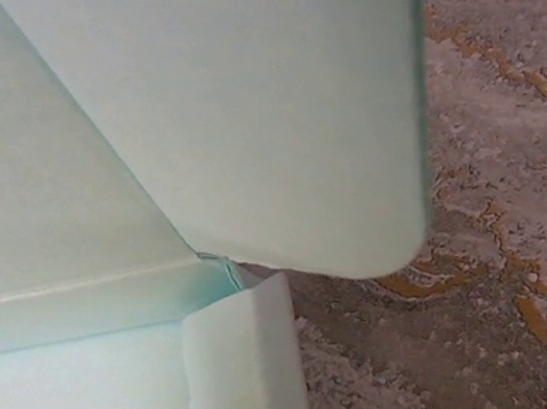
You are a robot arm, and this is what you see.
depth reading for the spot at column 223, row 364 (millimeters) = 102
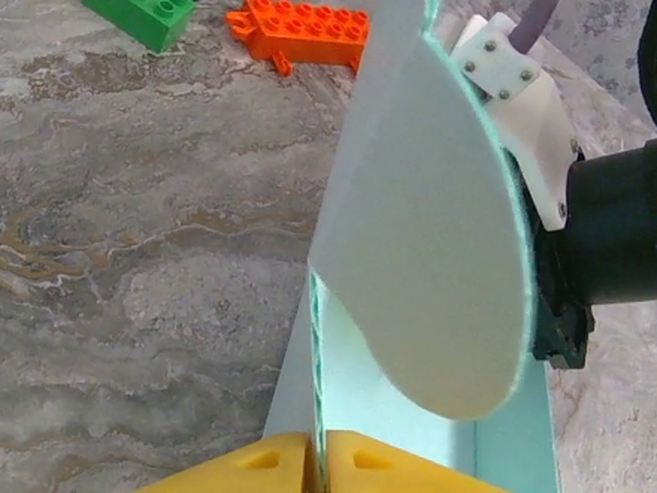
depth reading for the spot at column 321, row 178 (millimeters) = 321
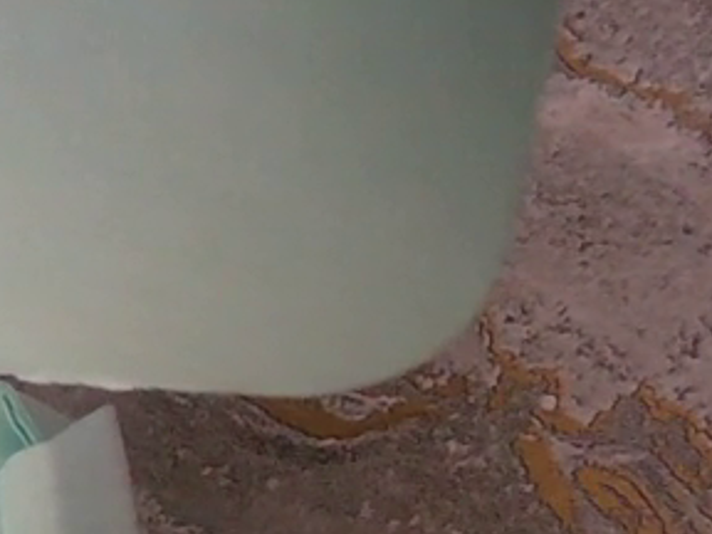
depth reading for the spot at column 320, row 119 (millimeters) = 104
